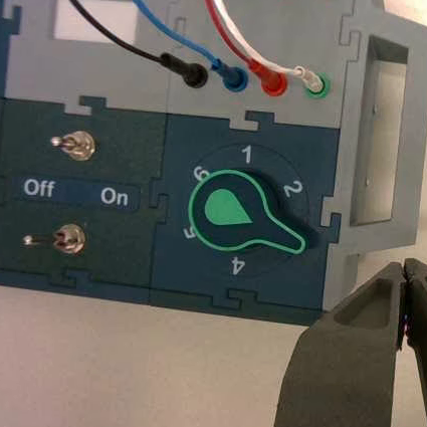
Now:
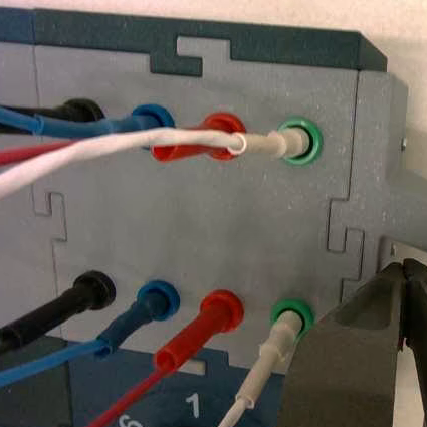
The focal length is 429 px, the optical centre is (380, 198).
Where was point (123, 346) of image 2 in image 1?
[206, 114]
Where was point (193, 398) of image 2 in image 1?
[247, 149]
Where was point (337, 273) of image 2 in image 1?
[344, 57]
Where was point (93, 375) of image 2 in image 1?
[182, 137]
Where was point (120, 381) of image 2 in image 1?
[199, 140]
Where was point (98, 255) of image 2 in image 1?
[201, 54]
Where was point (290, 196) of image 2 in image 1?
[320, 13]
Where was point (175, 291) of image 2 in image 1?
[246, 74]
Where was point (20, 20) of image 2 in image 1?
out of view
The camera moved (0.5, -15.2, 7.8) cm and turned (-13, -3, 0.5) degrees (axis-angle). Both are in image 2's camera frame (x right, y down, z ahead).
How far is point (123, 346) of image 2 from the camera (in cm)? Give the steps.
In image 1: (206, 114)
Lens distortion: small
Corrected for the turn = (206, 114) rotated by (13, 3, -0.5) degrees = (219, 11)
Parallax in y = 11 - 346 = -335 px
Pixels from centre = 11 - 198 = -187 px
Depth = (focal length * move down - pixels from centre * move ahead) / parallax = (429 * (-15.2) - (-187) * 7.8) / (-335) = (-6520.8 - (-1458.6)) / (-335) = -5062.2 / (-335) = 15.1 cm
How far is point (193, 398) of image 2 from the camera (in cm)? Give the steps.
In image 1: (247, 149)
Lens distortion: small
Corrected for the turn = (247, 149) rotated by (13, 3, -0.5) degrees = (264, 49)
Parallax in y = 49 - 398 = -349 px
Pixels from centre = 49 - 198 = -149 px
Depth = (focal length * move down - pixels from centre * move ahead) / parallax = (429 * (-15.2) - (-149) * 7.8) / (-349) = (-6520.8 - (-1162.2)) / (-349) = -5358.6 / (-349) = 15.4 cm
